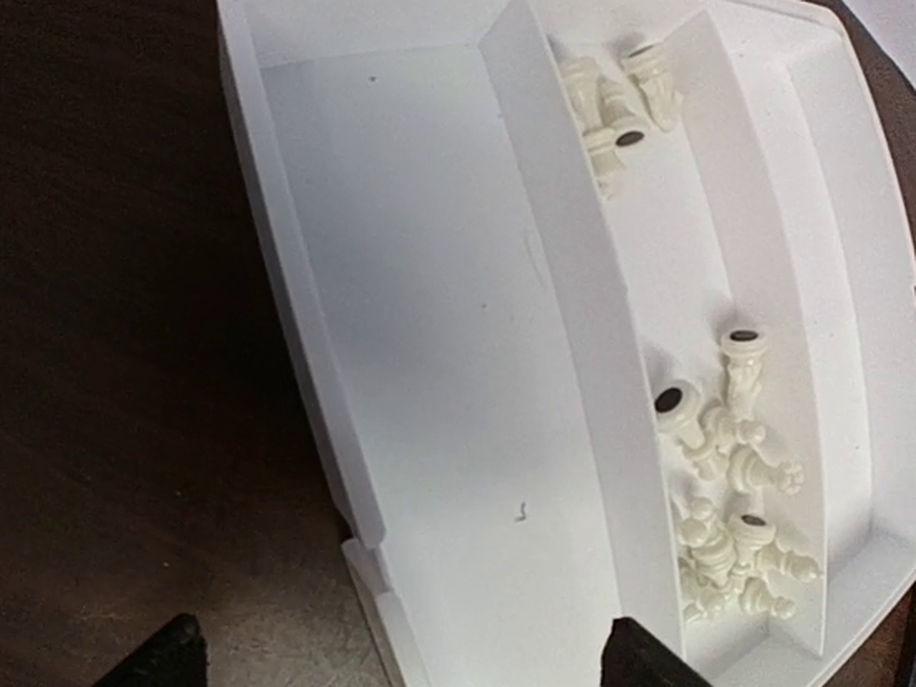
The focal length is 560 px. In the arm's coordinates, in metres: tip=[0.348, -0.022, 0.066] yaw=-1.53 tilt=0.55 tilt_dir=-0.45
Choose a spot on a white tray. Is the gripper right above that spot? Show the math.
White tray: at (487, 317)
Where the gripper would land: (380, 614)
Offset right in the picture ≈ 0.039 m
Offset up in the picture ≈ 0.069 m
Picture right, in the arm's axes = (cos(yaw), sin(yaw)) = (cos(-1.53), sin(-1.53)) = (0.041, -0.999)
Picture up, in the arm's axes = (-sin(yaw), cos(yaw)) = (0.999, 0.041)
Move = offset right · picture right + offset up · picture up = 0.039 · (0.041, -0.999) + 0.069 · (0.999, 0.041) = (0.071, -0.036) m
Goal = tip + move = (0.348, -0.022) + (0.071, -0.036) = (0.419, -0.058) m
Length of the move = √(0.071² + (-0.036)²) = 0.080 m
Lined up (within 0.02 m)? 0.080 ≥ 0.02, so no
